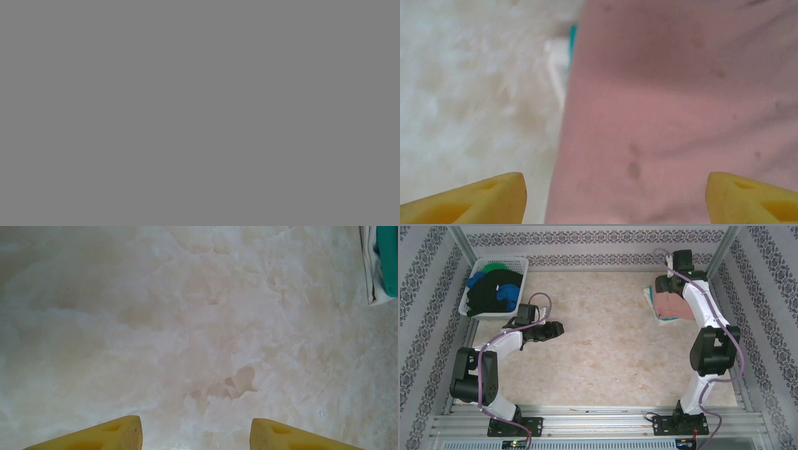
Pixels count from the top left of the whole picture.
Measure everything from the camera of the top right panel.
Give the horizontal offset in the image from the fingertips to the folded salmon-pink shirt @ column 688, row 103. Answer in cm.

right: 5.6

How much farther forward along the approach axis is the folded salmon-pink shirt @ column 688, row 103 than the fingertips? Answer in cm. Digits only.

10.7

